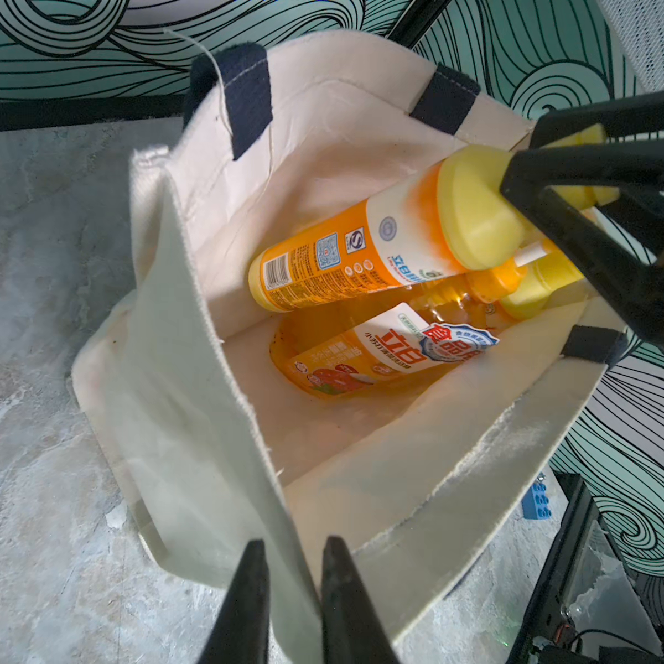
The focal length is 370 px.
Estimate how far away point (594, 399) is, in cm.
59.0
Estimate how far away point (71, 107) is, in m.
0.368
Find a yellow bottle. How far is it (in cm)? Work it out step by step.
Position in the image: (439, 227)
Endpoints: (369, 198), (413, 284)
Span in the image = sqrt((413 - 369)^2 + (284 - 198)^2) = 97 px
Actual span: about 5.1 cm
Depth = focal length * actual span / span in the image = 370 * 5.1 / 97 = 19.5 cm
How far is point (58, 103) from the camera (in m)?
0.363
